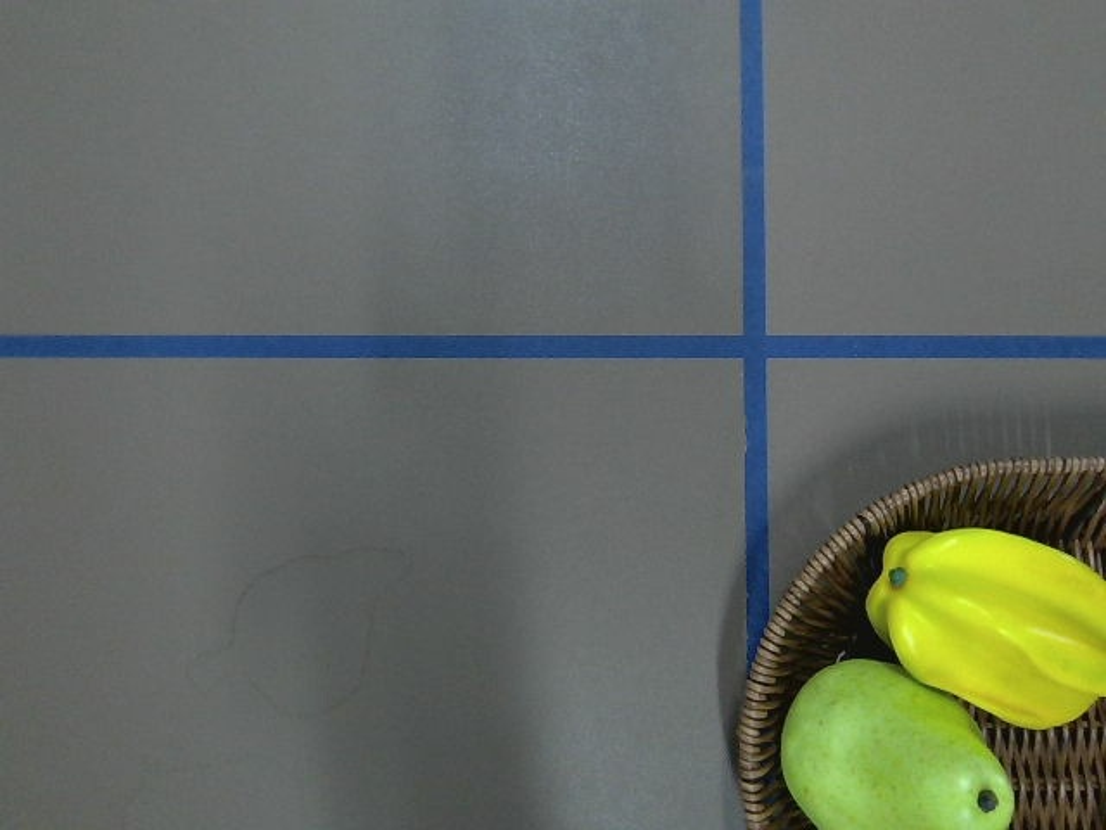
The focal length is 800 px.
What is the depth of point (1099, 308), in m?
0.355
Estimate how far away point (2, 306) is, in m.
0.358
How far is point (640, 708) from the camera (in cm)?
34.6
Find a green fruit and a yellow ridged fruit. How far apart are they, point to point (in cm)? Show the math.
Green fruit: pixel (890, 753), depth: about 27.8 cm
Yellow ridged fruit: pixel (996, 623), depth: about 28.3 cm
Offset in the image plane: about 5.9 cm
Depth offset = 28.3 - 27.8 = 0.5 cm
Distance = sqrt(offset in the image plane^2 + depth offset^2) = sqrt(5.9^2 + 0.5^2) = 5.9 cm
